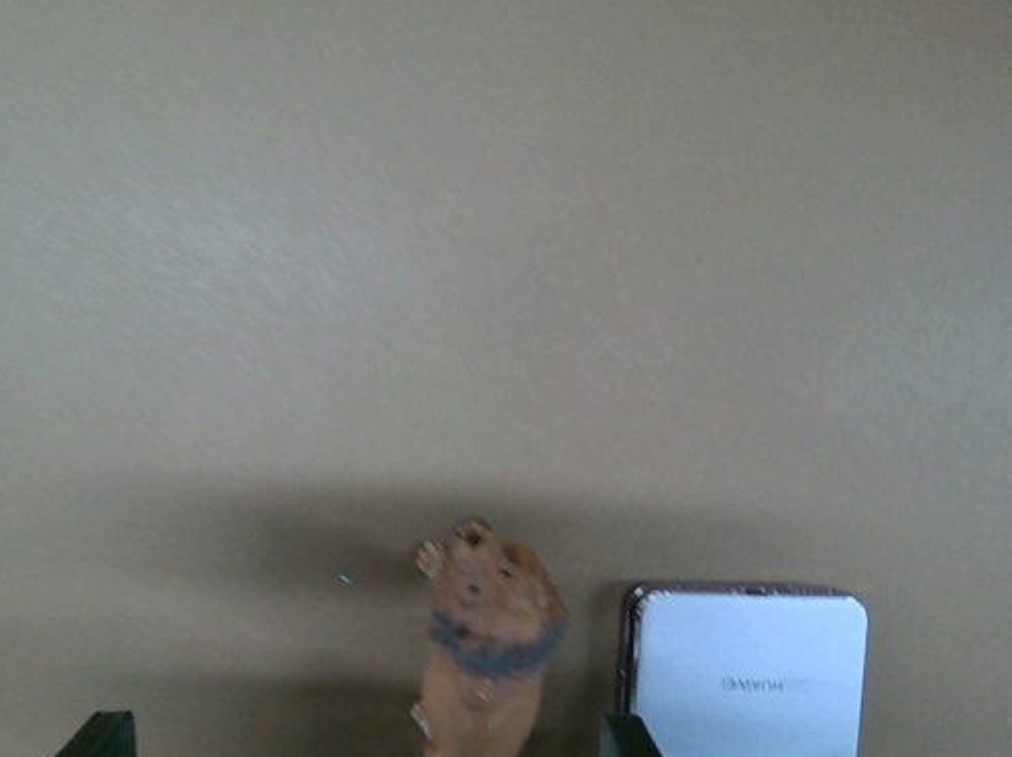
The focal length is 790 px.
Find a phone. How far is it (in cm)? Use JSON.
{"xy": [742, 674], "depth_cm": 24.4}
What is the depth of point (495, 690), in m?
0.19
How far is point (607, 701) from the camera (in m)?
0.26
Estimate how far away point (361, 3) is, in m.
0.24
